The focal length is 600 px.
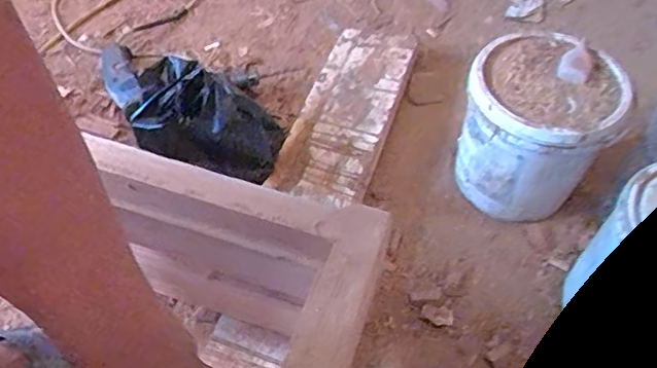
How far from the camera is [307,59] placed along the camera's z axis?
108.2 centimetres

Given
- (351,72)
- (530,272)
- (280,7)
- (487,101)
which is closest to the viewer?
(487,101)

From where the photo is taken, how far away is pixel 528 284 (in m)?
0.792

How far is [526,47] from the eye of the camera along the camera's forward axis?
2.659 ft

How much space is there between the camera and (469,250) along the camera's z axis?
0.830m

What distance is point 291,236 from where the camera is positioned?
0.505m

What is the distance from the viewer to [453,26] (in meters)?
1.130

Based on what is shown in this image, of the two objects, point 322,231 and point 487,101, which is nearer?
point 322,231

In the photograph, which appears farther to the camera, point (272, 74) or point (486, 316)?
point (272, 74)

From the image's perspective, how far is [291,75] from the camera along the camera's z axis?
1027 mm

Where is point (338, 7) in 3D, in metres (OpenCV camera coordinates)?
(0.020, -0.366, 1.241)

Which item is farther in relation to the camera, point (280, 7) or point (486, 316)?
point (280, 7)

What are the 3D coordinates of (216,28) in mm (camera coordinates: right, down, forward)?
(-219, -306, 1173)

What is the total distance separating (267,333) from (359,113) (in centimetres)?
37.9

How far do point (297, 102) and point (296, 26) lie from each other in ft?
0.634

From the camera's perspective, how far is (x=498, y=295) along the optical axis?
78.0 cm

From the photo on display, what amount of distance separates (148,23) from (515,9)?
73.8 cm

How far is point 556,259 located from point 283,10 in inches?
26.48

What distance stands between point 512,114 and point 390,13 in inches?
21.46

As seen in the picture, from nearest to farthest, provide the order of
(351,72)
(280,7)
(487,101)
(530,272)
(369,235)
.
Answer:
1. (369,235)
2. (487,101)
3. (530,272)
4. (351,72)
5. (280,7)

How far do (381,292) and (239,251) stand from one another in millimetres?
290

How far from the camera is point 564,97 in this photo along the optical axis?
0.740m

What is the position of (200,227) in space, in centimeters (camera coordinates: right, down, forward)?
(-11.6, 4.0, 54.2)
